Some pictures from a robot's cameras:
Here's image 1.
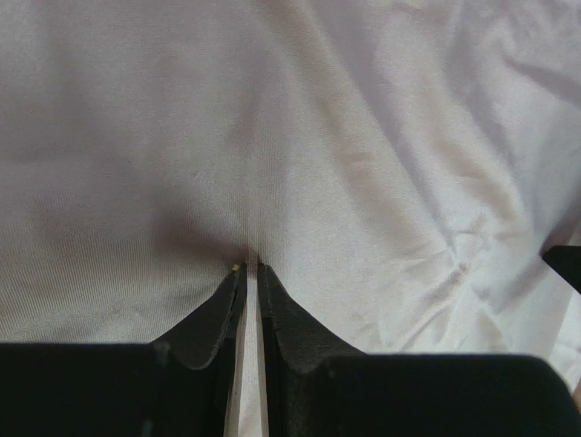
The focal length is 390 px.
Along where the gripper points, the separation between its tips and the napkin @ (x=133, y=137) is 1.3 cm.
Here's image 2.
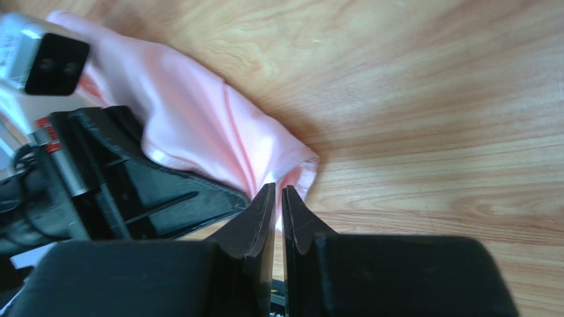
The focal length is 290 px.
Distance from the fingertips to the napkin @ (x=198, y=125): 7.8 cm.
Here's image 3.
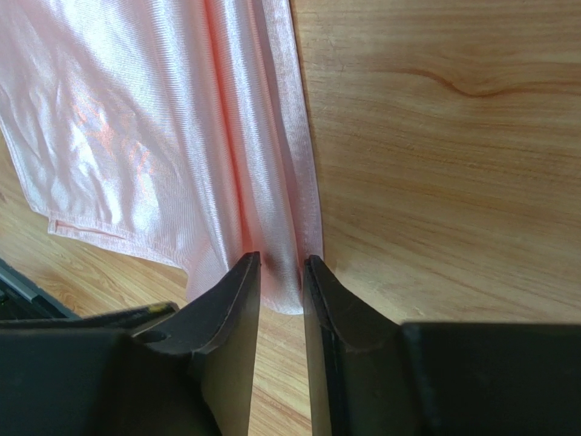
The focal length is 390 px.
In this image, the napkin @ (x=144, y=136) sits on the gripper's left.
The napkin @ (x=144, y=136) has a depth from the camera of 19.2 cm.
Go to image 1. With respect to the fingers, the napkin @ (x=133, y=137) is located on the left.
